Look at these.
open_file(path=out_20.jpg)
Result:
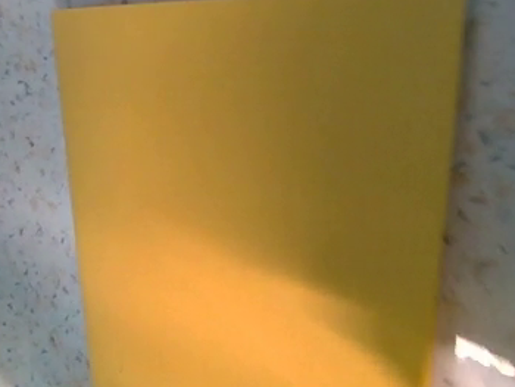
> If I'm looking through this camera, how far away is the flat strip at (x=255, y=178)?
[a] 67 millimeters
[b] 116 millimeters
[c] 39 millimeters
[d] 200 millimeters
[b] 116 millimeters
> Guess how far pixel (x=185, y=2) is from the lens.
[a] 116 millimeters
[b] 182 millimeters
[a] 116 millimeters
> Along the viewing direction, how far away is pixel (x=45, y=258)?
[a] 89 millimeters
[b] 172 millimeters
[b] 172 millimeters
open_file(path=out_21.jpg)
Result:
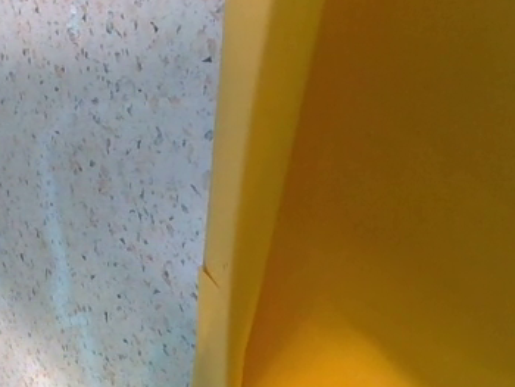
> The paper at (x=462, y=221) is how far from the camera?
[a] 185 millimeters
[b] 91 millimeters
[b] 91 millimeters
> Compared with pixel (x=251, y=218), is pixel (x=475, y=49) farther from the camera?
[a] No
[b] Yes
[a] No
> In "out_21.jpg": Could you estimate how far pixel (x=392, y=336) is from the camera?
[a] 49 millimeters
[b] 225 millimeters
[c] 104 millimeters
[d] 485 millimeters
[c] 104 millimeters
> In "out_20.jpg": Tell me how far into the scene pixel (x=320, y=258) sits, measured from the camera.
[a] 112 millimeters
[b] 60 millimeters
[a] 112 millimeters
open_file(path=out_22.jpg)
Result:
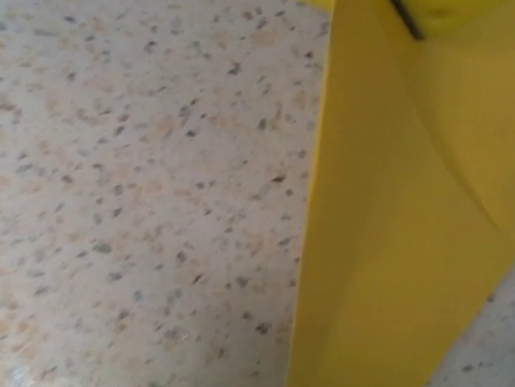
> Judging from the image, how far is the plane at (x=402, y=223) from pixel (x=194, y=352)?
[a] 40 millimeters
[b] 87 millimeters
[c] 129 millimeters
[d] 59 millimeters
[d] 59 millimeters
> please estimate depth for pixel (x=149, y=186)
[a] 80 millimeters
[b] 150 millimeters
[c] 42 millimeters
[b] 150 millimeters
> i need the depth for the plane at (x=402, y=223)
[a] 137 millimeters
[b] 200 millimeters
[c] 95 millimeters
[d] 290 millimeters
[a] 137 millimeters
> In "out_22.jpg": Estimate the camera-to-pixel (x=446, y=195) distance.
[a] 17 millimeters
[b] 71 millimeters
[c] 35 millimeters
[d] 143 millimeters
[d] 143 millimeters
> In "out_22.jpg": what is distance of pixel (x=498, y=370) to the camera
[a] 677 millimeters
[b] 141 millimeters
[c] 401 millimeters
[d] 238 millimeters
[b] 141 millimeters
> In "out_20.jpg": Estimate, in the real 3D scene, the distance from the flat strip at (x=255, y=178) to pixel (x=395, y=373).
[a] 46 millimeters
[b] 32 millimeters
[a] 46 millimeters
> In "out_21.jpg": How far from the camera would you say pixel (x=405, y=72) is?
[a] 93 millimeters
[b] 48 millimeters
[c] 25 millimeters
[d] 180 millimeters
[a] 93 millimeters
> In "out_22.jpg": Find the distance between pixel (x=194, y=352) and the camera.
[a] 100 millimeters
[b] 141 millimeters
[b] 141 millimeters
